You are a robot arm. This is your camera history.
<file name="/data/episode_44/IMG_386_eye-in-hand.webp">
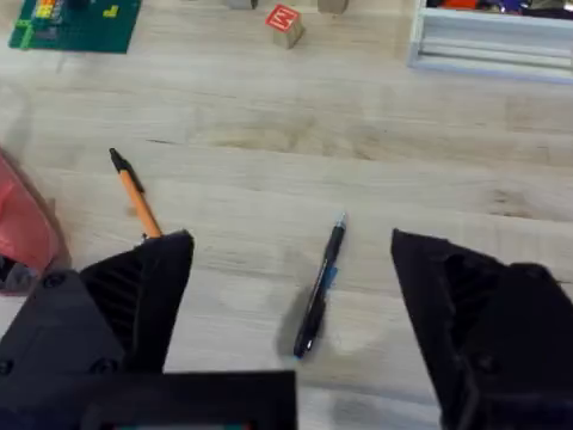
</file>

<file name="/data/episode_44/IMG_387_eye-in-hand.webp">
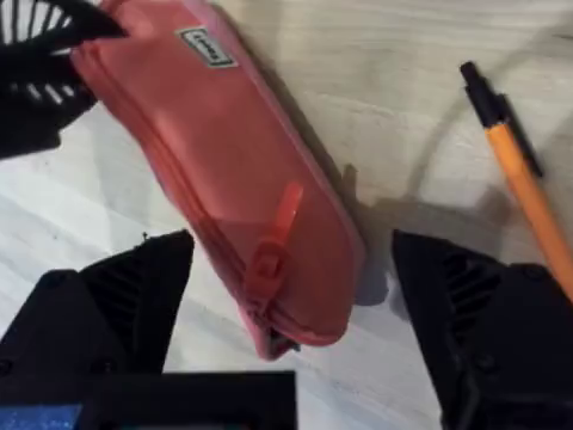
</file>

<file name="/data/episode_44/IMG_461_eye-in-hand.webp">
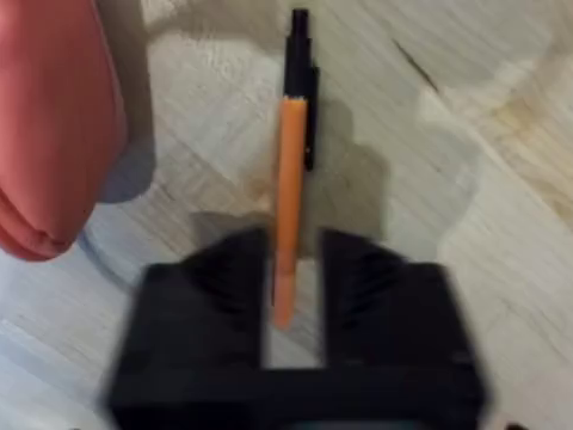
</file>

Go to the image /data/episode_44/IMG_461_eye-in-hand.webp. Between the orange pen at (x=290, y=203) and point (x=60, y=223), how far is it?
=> 0.092 meters
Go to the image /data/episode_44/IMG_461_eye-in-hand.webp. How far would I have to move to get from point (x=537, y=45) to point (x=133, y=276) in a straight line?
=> 0.207 meters
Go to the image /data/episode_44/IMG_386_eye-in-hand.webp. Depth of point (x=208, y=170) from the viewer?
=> 0.469 meters
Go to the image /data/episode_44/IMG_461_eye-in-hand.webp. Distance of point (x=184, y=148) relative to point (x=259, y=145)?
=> 0.033 meters
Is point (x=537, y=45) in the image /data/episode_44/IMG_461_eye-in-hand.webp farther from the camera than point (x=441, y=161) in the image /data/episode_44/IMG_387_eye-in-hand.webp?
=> no
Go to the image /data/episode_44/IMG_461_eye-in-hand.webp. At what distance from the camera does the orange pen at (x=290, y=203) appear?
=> 0.192 meters
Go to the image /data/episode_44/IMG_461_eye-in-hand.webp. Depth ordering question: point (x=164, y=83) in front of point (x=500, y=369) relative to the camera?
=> yes
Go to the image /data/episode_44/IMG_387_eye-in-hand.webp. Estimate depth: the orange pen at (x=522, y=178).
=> 0.202 meters
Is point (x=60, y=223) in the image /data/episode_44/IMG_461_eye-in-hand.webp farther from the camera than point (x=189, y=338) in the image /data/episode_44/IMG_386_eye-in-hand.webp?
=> no
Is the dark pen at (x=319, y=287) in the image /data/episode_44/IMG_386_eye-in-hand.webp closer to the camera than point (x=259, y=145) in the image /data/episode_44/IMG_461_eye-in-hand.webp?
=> no
